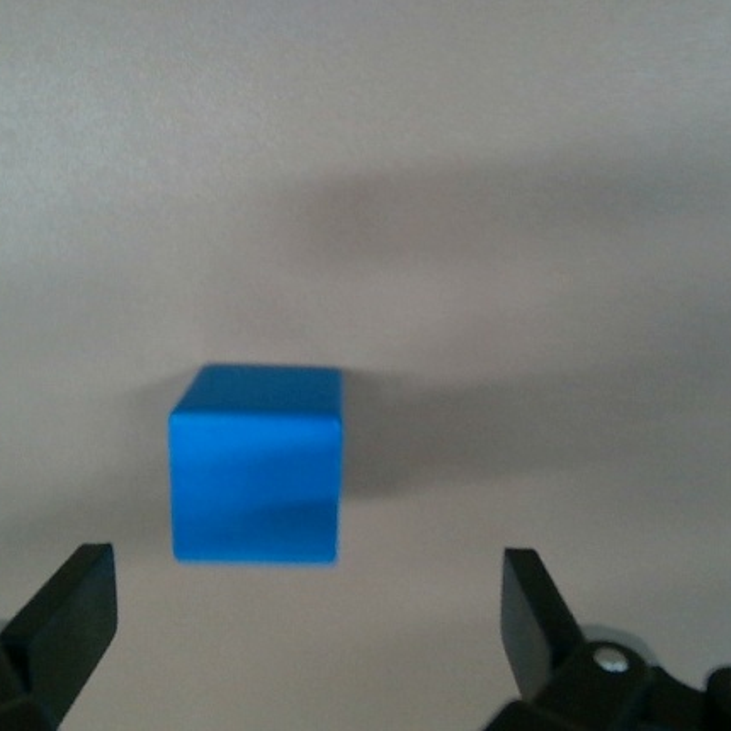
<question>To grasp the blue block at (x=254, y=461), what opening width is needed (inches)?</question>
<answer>Around 2 inches across.</answer>
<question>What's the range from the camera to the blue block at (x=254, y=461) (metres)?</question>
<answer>It's 0.19 metres away.</answer>
